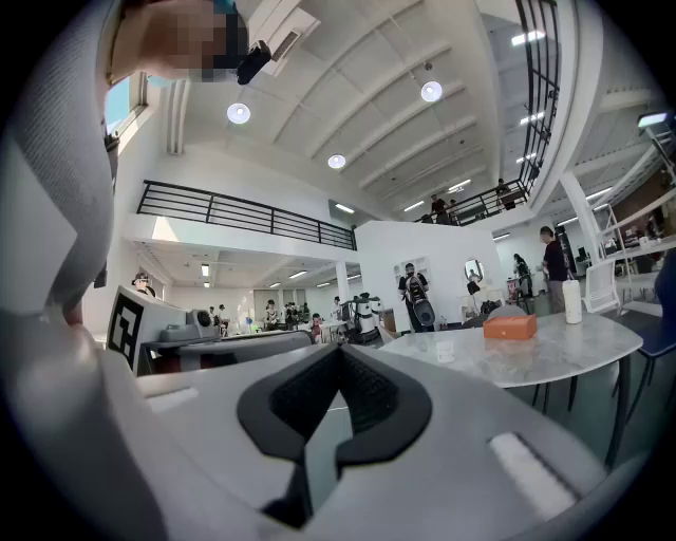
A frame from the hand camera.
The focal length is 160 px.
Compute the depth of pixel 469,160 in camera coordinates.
Around 508.0 centimetres
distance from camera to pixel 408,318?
Around 360.7 centimetres
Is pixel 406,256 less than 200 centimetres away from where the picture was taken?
Nope
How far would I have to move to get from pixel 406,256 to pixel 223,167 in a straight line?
Around 540.5 centimetres
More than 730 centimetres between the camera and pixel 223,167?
Nope
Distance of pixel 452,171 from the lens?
Around 586.4 centimetres
